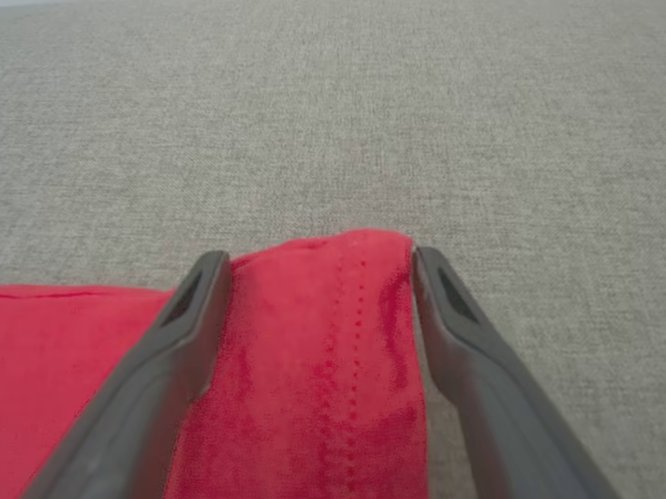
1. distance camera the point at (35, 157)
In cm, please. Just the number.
16.0
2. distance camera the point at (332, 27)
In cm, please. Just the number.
21.2
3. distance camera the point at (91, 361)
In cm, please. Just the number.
11.2
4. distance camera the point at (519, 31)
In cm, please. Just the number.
20.3
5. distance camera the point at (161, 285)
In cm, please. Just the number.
12.5
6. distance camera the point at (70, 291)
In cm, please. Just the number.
12.7
